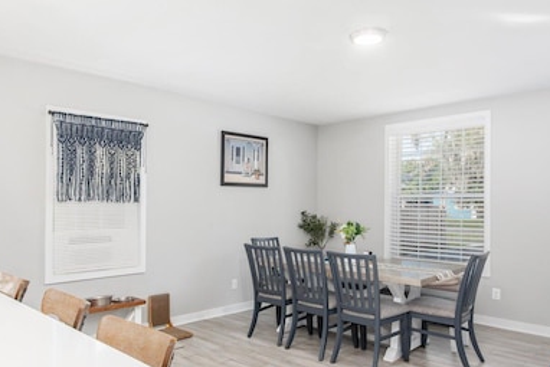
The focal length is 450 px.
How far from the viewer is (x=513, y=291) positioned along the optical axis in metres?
4.58

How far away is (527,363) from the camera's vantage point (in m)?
3.62

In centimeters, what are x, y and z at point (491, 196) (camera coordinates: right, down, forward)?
(224, 14, 474)

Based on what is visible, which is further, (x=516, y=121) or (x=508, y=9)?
(x=516, y=121)

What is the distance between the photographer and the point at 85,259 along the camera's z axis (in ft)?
12.7

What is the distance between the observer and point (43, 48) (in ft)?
10.8

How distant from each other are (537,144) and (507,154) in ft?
0.92

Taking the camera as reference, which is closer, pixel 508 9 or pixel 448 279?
pixel 508 9

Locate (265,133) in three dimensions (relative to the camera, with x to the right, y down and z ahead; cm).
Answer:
(-12, -62, 558)

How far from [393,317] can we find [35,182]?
9.97 feet

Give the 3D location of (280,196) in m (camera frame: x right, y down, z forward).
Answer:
(0.06, 0.17, 5.76)

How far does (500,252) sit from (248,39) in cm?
338

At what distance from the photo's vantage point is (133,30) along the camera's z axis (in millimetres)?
2986

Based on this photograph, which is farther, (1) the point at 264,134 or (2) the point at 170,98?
(1) the point at 264,134

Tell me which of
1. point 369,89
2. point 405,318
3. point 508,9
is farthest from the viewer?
point 369,89

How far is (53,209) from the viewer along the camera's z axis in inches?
145

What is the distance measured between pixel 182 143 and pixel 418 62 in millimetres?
2409

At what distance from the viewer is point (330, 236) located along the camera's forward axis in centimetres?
608

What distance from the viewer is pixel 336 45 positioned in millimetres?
3235

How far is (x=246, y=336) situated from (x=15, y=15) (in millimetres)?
3209

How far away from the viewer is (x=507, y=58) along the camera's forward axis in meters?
3.52

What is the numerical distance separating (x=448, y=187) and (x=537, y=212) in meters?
0.90

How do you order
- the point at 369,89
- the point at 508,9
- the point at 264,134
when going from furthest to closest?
the point at 264,134
the point at 369,89
the point at 508,9
